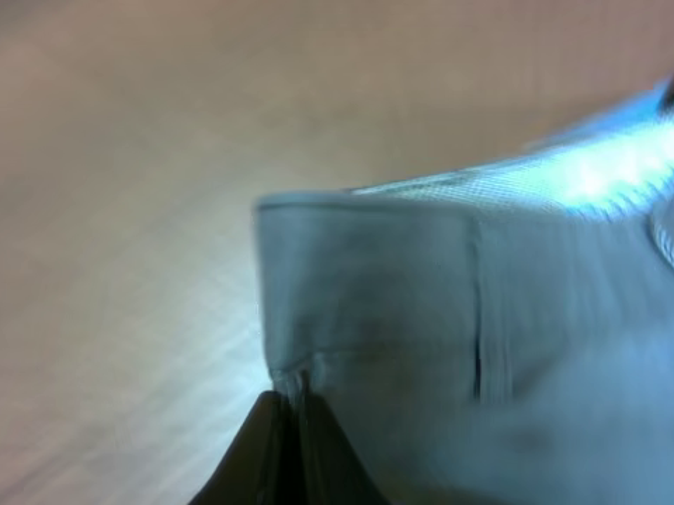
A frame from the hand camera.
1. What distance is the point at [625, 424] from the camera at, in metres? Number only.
0.244
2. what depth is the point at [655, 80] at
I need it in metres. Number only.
0.272
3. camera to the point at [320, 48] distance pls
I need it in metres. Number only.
0.282
